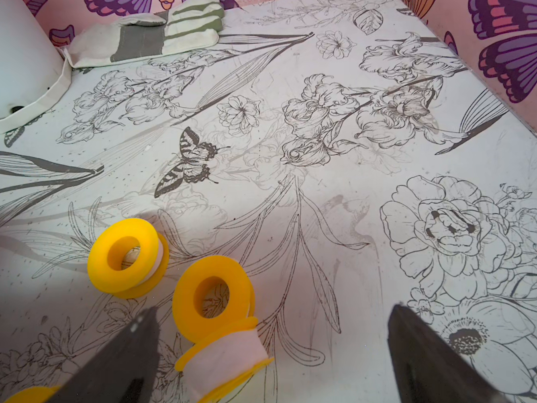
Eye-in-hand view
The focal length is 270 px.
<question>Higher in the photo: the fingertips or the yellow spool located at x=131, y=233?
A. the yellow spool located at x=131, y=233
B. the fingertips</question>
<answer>A. the yellow spool located at x=131, y=233</answer>
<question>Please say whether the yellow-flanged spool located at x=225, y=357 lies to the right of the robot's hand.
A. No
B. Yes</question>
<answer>A. No</answer>
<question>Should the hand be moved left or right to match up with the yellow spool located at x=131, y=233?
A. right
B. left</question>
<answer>B. left</answer>
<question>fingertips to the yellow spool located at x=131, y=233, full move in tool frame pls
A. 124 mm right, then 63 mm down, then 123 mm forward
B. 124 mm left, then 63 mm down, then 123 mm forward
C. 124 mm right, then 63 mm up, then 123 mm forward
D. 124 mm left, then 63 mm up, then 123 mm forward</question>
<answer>B. 124 mm left, then 63 mm down, then 123 mm forward</answer>
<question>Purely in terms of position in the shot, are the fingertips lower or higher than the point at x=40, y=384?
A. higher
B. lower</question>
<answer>A. higher</answer>
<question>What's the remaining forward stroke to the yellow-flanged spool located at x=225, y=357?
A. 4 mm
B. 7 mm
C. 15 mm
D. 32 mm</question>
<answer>D. 32 mm</answer>
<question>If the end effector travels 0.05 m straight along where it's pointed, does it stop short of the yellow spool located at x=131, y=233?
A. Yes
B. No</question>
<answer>A. Yes</answer>
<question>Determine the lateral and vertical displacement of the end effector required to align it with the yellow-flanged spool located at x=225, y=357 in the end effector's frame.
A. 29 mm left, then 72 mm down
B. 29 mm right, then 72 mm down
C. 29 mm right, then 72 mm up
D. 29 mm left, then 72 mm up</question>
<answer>A. 29 mm left, then 72 mm down</answer>
